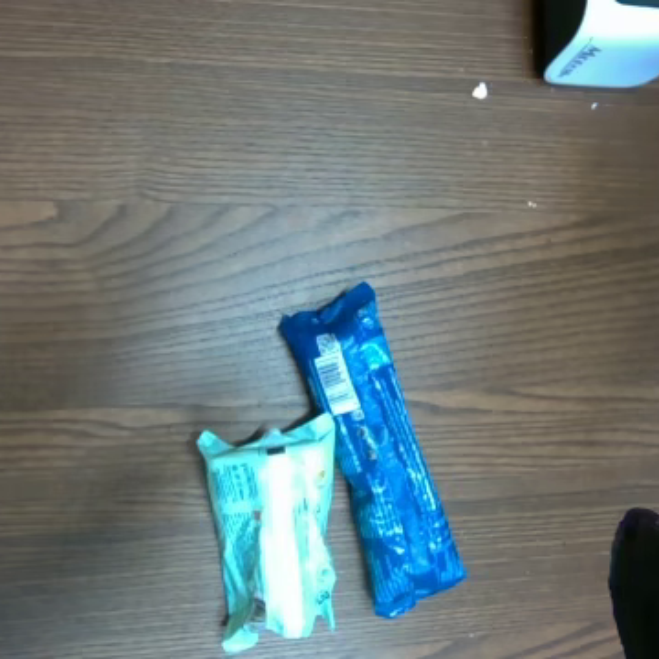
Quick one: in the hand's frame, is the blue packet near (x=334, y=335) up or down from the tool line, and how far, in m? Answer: down: 0.085 metres
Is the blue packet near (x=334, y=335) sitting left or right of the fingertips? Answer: right
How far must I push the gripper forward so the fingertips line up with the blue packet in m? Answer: around 0.244 metres
